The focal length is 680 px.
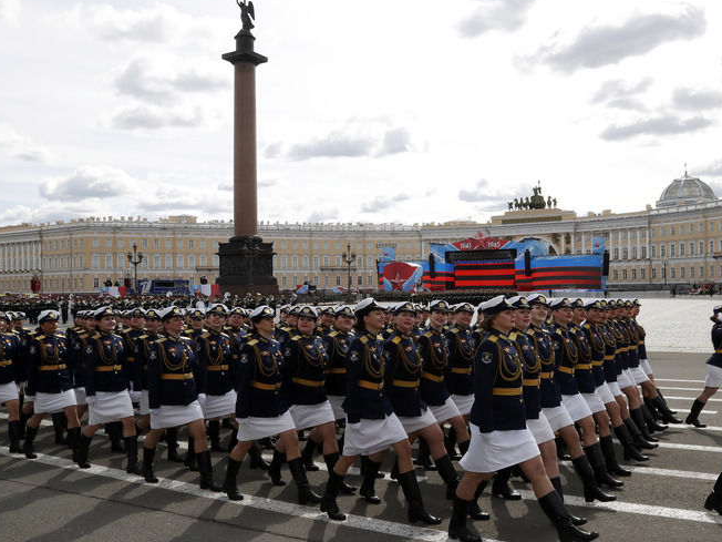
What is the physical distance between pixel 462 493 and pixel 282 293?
63316 millimetres

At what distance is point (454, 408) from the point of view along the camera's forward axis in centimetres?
793

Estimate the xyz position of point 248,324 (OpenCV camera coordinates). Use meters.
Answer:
(-1.94, 0.93, 11.96)

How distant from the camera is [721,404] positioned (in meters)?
12.7

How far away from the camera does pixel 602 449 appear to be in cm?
813

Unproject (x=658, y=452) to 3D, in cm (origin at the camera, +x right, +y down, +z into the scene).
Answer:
(402, 246, 893)

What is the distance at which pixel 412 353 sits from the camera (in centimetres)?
704

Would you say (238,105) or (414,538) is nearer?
(414,538)

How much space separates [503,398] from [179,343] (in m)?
4.23

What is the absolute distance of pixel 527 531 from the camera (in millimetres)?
6088

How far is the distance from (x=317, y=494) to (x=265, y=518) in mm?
855

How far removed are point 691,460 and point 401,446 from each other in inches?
172

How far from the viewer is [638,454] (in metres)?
8.45

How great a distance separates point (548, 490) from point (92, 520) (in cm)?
436

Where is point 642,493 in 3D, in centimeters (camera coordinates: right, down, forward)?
(302, 239, 708)

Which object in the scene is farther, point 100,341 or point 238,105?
point 238,105

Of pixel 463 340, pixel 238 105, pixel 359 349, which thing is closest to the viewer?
pixel 359 349

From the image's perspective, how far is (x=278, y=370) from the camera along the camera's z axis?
7442mm

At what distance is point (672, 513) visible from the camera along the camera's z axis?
637 cm

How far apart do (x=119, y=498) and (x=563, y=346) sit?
5.16 metres

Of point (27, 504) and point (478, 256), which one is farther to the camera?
point (478, 256)

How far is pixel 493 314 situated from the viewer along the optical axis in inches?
241

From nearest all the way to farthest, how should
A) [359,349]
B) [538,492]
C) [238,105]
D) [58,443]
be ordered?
[538,492] < [359,349] < [58,443] < [238,105]
